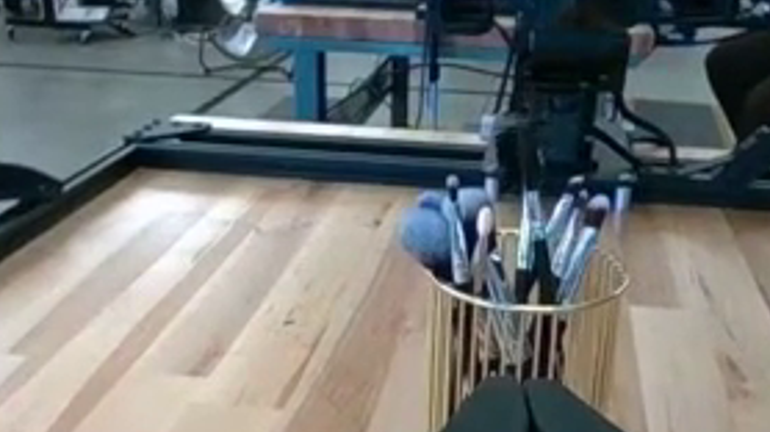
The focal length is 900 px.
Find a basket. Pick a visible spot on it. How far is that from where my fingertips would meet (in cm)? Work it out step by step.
Where the fingertips would meet: at (535, 428), depth ≈ 11.0 cm
Basket: at (491, 342), depth ≈ 32.4 cm
Ahead = object depth − fingertip depth = 32.4 − 11.0 = 21.4 cm
Right of the fingertips ≈ 0.4 cm
Down from the fingertips ≈ 0.6 cm
Distance = √(ahead² + right² + down²) = √(21.4² + 0.4² + 0.6²) = 21.4 cm
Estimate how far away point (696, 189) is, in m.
0.725
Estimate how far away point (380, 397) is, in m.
0.441
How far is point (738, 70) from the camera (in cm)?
267.5
